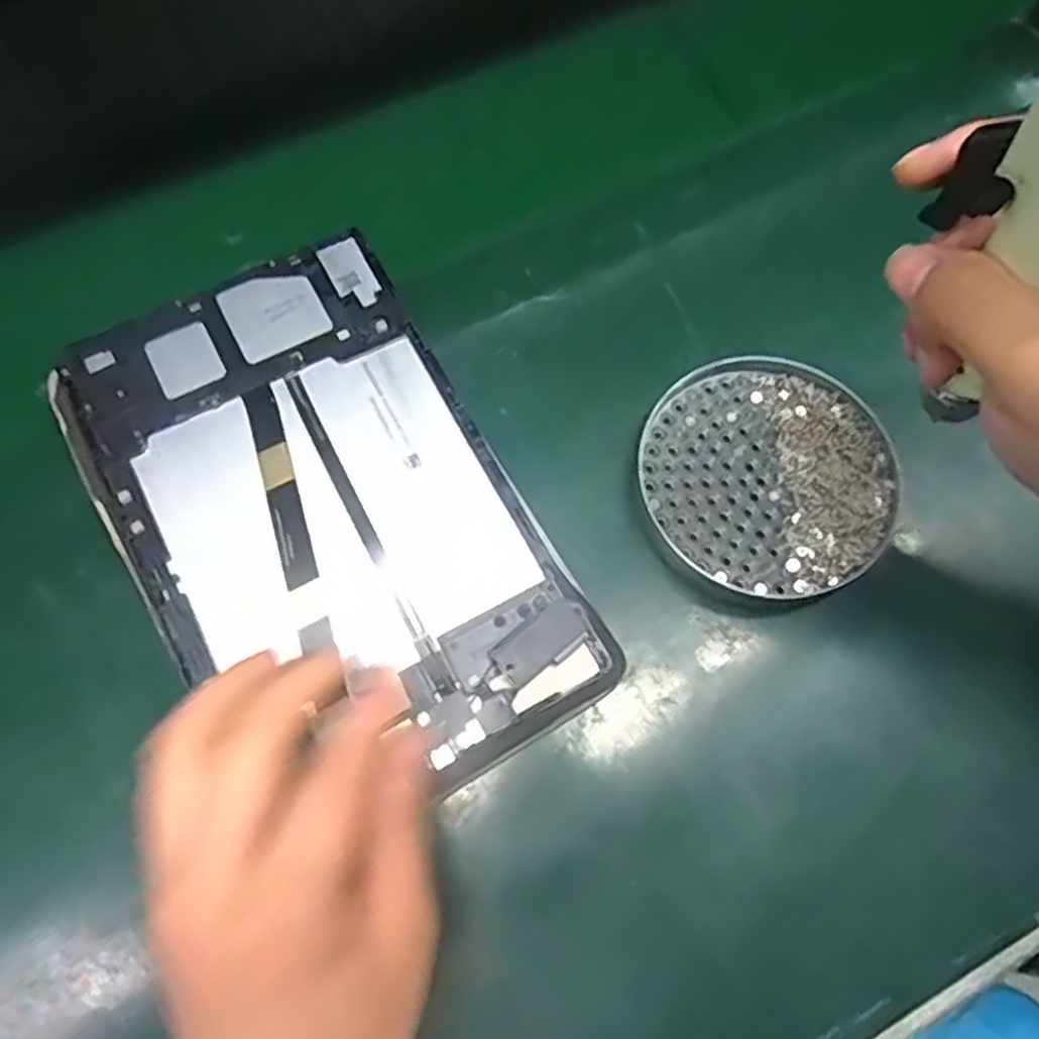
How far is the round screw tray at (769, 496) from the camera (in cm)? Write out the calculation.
Edge pixels: (637, 481), (900, 481)
True size ≈ 12.0 cm
Apparent size = 900 − 637 = 263 px
Focal length ≈ 780 px
Depth = focal length × true size / apparent size = 780 × 12.0 / 263 = 35.6 cm
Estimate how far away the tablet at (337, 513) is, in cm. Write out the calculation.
Edge pixels: (172, 304), (472, 781)
True size ≈ 23.5 cm
Apparent size = √((472 − 172)² + (781 − 304)²) = 563 px
Depth = focal length × true size / apparent size = 780 × 23.5 / 563 = 32.6 cm
